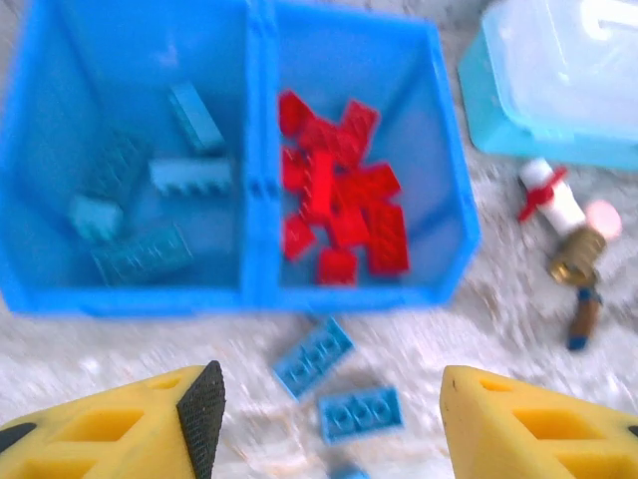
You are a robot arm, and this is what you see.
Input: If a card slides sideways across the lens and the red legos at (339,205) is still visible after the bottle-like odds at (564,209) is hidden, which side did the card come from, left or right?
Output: right
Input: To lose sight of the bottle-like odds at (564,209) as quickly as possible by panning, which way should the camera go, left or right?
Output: left
